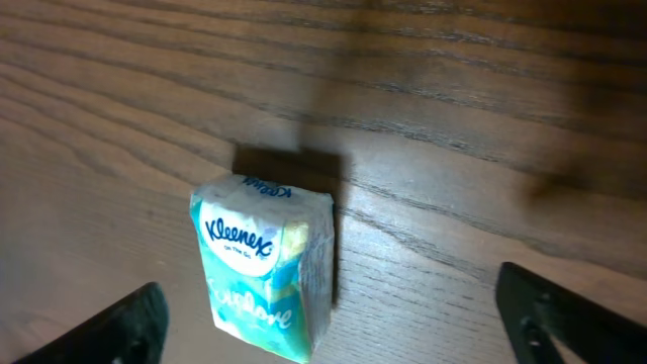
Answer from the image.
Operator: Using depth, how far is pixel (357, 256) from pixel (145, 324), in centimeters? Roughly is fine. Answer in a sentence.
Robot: The segment joining pixel (357, 256) and pixel (145, 324) has a length of 8 cm.
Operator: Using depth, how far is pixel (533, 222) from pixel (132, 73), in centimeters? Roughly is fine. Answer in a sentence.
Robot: The segment joining pixel (533, 222) and pixel (132, 73) has a length of 17 cm.
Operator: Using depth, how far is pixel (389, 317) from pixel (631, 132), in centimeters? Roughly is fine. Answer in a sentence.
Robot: The segment joining pixel (389, 317) and pixel (631, 132) has a length of 11 cm.
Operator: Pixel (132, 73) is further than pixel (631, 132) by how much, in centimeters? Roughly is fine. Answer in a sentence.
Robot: The depth of pixel (132, 73) exceeds that of pixel (631, 132) by 5 cm.
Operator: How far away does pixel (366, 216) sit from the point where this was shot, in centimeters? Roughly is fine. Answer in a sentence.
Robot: Pixel (366, 216) appears at a camera distance of 13 cm.
